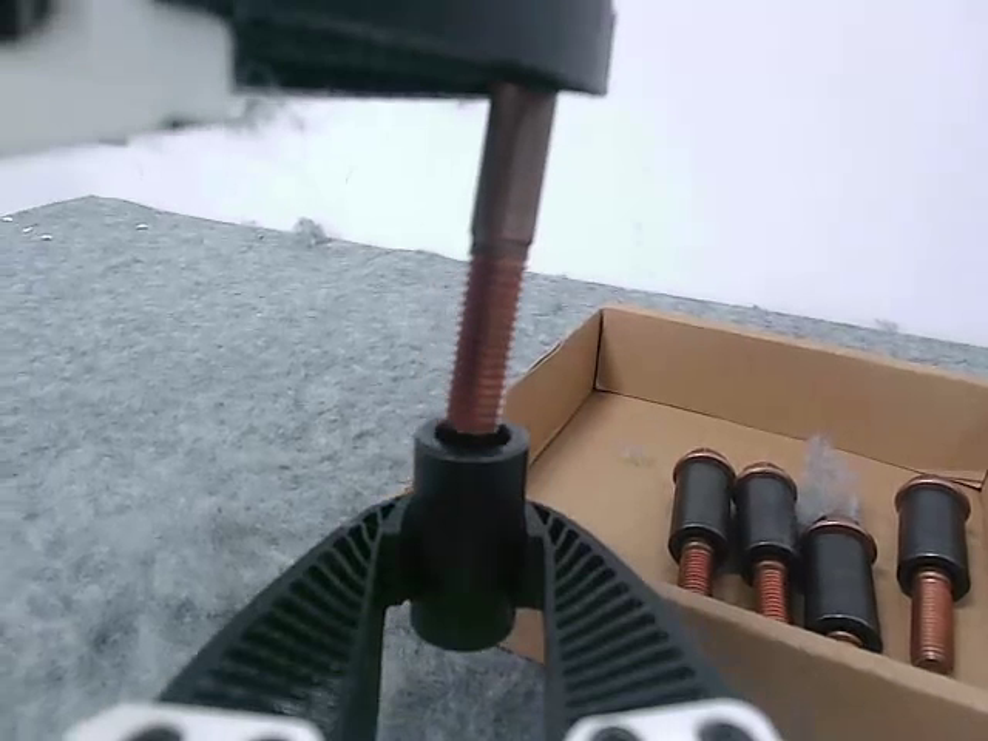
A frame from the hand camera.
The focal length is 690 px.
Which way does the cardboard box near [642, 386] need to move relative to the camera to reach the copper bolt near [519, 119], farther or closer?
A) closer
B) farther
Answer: A) closer
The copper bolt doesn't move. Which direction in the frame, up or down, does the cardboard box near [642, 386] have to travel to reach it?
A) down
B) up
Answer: B) up
